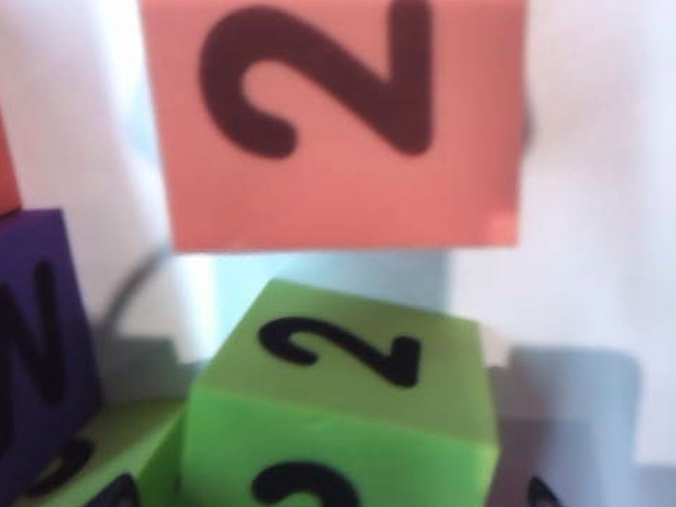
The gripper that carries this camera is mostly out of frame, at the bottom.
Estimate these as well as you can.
- remaining fingertip advance to the lime-green cube near 336,446 (meters): 0.01
